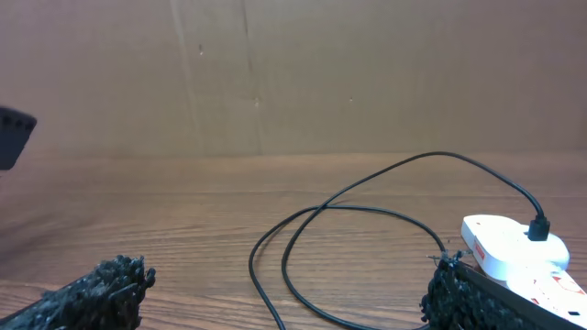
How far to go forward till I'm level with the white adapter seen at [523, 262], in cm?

13.3

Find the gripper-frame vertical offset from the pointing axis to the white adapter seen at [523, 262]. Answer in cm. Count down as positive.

11.9

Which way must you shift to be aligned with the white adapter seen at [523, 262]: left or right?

right

